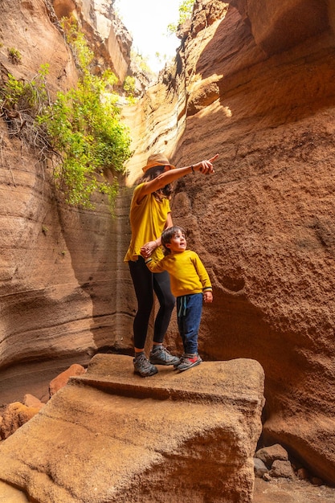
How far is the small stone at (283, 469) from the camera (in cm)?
271.7
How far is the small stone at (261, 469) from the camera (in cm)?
272.5
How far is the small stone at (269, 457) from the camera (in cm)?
283.0
